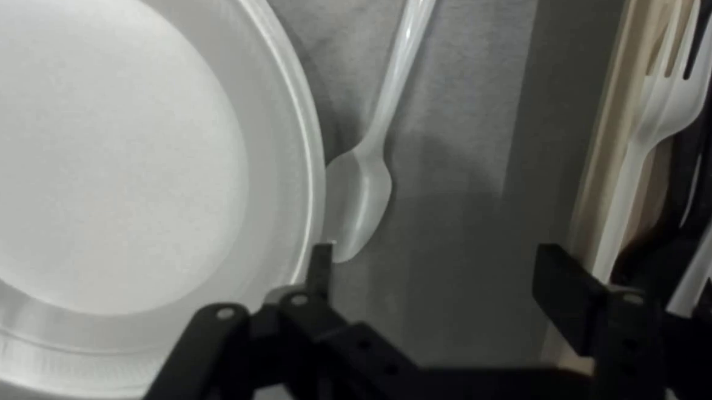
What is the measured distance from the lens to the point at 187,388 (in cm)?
8.6

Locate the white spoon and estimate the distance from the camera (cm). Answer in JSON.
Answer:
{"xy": [361, 191], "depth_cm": 19.5}

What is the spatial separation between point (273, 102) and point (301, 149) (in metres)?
0.02

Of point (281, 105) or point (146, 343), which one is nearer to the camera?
point (281, 105)

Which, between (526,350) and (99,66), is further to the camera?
(526,350)

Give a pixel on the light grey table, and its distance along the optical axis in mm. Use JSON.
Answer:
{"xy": [467, 85], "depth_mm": 181}

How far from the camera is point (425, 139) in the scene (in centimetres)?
18.8

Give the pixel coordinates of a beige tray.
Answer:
(613, 115)

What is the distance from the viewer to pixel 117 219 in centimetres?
20.0

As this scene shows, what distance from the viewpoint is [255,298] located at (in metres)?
0.19

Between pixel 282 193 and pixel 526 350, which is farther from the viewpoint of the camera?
pixel 526 350

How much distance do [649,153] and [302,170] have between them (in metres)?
0.14

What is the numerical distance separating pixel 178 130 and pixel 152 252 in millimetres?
59

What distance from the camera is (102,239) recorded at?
0.664 feet

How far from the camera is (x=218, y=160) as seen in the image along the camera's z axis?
7.38 inches

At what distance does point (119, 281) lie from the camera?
0.21m

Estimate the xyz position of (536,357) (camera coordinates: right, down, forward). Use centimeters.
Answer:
(9.0, 7.9, 22.3)

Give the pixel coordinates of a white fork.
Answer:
(631, 163)

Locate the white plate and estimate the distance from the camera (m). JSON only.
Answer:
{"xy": [97, 151], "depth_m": 0.190}

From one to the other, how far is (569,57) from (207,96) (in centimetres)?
14.3

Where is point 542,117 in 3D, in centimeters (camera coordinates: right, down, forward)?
(7.6, -3.4, 18.4)

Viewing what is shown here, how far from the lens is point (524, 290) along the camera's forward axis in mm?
211
